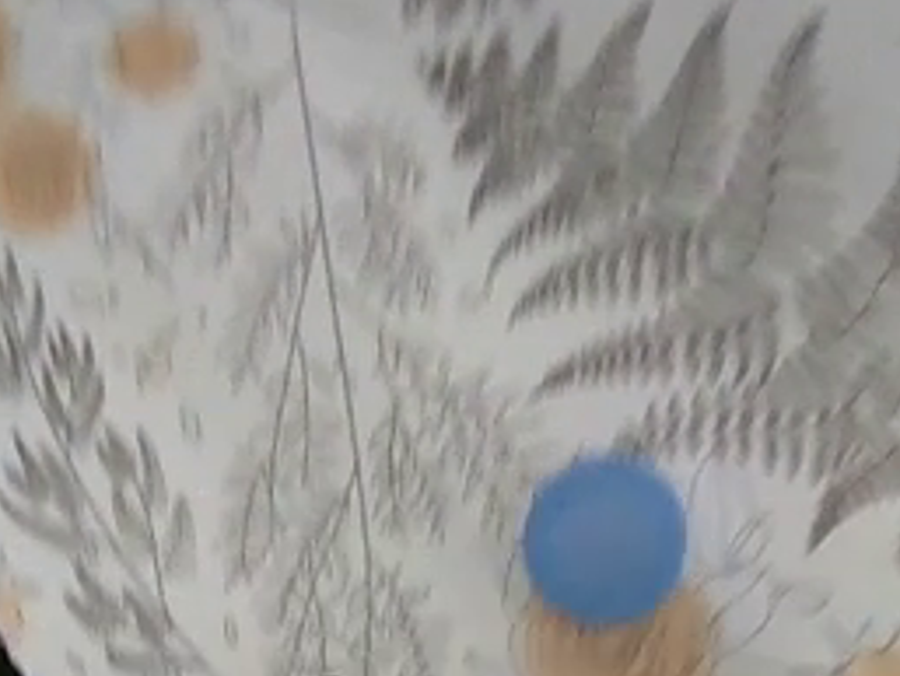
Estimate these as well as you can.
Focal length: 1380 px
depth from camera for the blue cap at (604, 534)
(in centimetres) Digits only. 28.7
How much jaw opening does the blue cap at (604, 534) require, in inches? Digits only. 1.3
